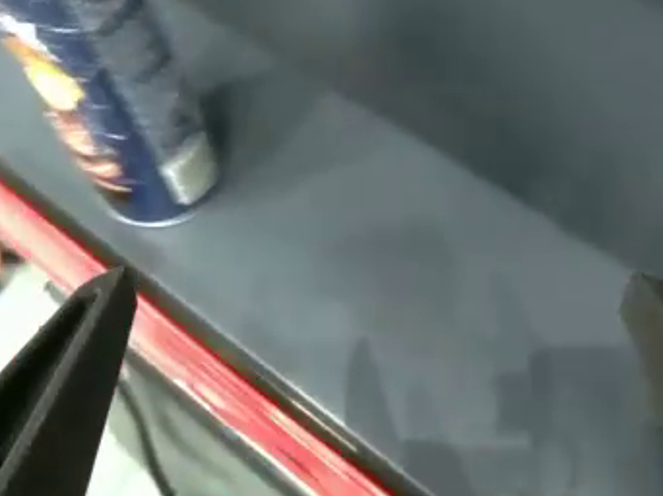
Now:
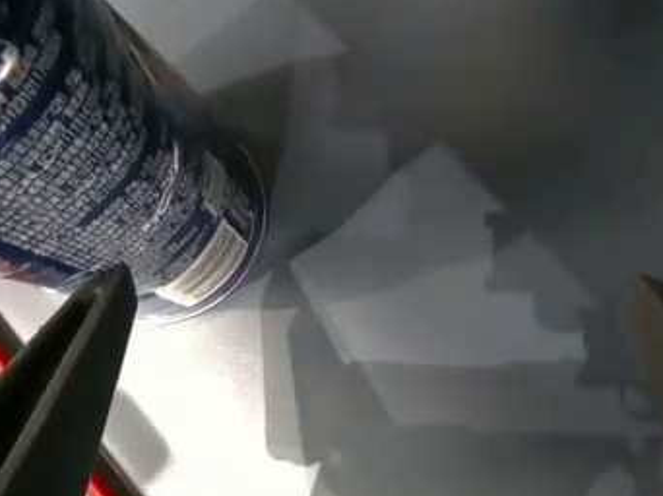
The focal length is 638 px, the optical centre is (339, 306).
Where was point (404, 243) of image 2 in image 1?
[294, 125]
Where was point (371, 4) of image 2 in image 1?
[256, 10]
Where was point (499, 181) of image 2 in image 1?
[344, 85]
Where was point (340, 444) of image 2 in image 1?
[272, 235]
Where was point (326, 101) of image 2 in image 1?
[238, 61]
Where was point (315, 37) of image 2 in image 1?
[226, 31]
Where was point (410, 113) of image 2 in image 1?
[287, 60]
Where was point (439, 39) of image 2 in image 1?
[298, 22]
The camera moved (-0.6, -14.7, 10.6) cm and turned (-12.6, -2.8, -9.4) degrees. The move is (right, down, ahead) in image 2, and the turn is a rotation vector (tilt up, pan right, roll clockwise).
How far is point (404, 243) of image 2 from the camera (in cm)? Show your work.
Same point in image 1: (294, 125)
Lens distortion: small
Corrected for the turn = (294, 125) rotated by (12.6, 2.8, 9.4) degrees = (368, -42)
Shift in y = -42 - 243 = -285 px
Pixels from centre = -42 - 306 = -348 px
Depth = (focal length * move down - pixels from centre * move ahead) / shift = (638 * (-14.7) - (-348) * 10.6) / (-285) = (-9378.6 - (-3688.8)) / (-285) = -5689.8 / (-285) = 20.0 cm
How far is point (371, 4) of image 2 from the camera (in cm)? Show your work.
Same point in image 1: (256, 10)
Lens distortion: small
Corrected for the turn = (256, 10) rotated by (12.6, 2.8, 9.4) degrees = (347, -190)
Shift in y = -190 - 4 = -194 px
Pixels from centre = -190 - 306 = -496 px
Depth = (focal length * move down - pixels from centre * move ahead) / shift = (638 * (-14.7) - (-496) * 10.6) / (-194) = (-9378.6 - (-5257.6)) / (-194) = -4121 / (-194) = 21.2 cm
